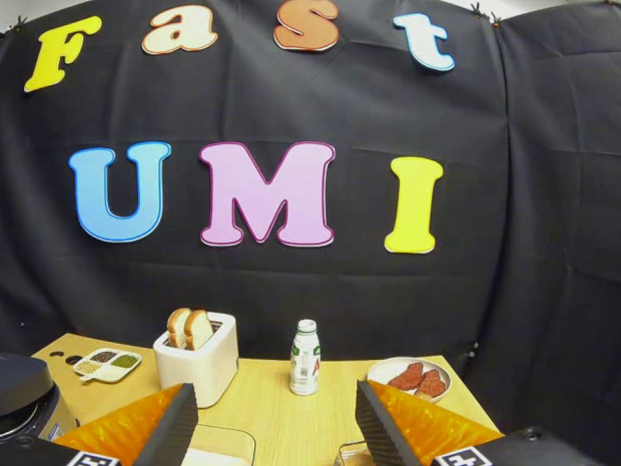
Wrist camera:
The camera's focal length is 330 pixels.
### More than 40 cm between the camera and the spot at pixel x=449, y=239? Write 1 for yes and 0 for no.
1

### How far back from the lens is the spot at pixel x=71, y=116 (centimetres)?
68.1 cm.

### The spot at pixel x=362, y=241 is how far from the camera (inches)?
35.7 in.

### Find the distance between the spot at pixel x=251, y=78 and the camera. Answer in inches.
32.4 in.

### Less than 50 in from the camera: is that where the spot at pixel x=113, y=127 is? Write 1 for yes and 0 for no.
1

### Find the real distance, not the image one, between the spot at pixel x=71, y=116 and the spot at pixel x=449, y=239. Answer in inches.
47.5 in.

